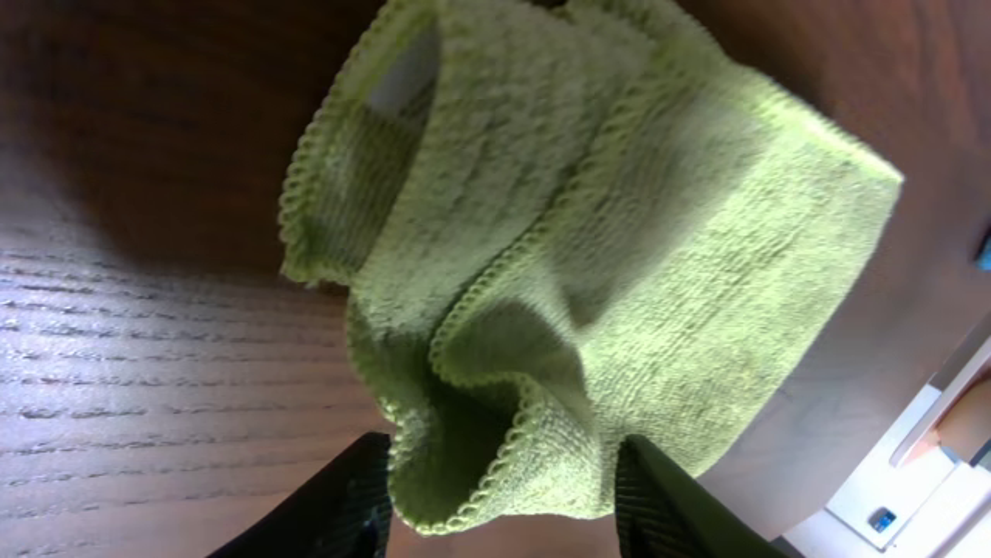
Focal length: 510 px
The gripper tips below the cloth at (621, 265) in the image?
yes
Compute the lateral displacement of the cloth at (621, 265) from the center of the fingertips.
right: 2.7 centimetres
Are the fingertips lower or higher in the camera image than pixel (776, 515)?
higher
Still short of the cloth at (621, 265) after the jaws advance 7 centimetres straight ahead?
no
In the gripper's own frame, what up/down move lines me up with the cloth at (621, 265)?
up: 2.7 centimetres
